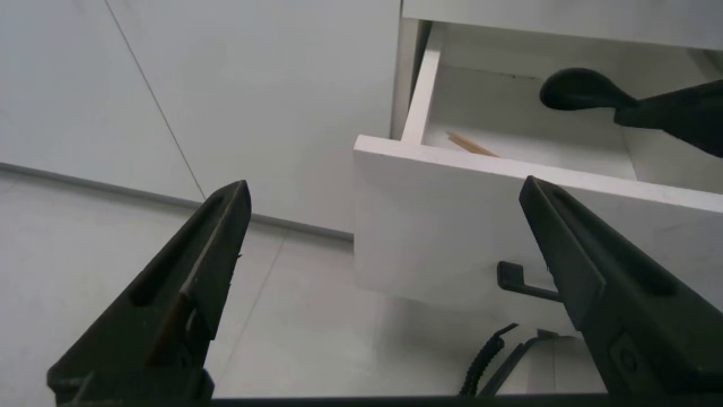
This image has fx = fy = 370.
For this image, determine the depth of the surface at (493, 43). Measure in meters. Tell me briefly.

It's roughly 0.576 metres from the lens.

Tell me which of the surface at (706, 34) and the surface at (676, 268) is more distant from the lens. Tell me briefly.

That's the surface at (706, 34).

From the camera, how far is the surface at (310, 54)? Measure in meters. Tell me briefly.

About 0.420 metres.

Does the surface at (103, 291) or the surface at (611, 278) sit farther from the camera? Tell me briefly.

The surface at (103, 291), I'd say.

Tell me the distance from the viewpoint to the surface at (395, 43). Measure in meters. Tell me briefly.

0.386 metres, roughly.

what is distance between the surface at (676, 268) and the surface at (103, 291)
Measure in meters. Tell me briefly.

About 0.860 metres.

